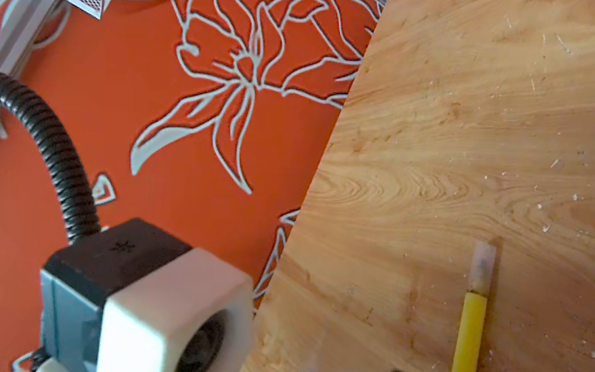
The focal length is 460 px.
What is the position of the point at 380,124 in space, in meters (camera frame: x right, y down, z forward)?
(0.110, -0.077, 0.579)

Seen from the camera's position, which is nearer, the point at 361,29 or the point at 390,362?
the point at 390,362

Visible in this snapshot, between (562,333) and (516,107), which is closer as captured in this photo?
(562,333)

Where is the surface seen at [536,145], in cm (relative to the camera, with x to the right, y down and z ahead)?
(18.4, -2.9, 33.0)

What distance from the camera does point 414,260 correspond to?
1.347 ft

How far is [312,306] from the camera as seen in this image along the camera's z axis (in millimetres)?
548

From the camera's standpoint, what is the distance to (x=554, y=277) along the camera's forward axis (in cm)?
27.9

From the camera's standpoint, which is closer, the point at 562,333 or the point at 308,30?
the point at 562,333

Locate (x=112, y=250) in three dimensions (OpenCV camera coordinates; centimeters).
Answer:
(-4.8, 1.5, 13.0)

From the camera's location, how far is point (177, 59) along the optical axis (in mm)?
673

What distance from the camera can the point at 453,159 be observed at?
0.414 meters

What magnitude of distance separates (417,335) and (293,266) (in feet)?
0.937

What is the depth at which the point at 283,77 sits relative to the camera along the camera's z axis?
2.397ft

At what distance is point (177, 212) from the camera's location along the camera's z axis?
0.685m

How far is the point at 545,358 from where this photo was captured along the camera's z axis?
0.871 ft

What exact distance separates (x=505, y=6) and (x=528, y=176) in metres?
0.201

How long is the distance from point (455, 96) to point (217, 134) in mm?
375

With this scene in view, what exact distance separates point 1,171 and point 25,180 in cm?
2.7

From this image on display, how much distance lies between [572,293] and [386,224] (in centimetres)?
22.2

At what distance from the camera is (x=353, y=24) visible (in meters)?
0.770

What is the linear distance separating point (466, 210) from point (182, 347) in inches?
12.39

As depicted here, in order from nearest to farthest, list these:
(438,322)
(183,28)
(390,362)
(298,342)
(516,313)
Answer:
1. (516,313)
2. (438,322)
3. (390,362)
4. (298,342)
5. (183,28)

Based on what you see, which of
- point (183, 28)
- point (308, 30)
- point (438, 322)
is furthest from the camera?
point (308, 30)
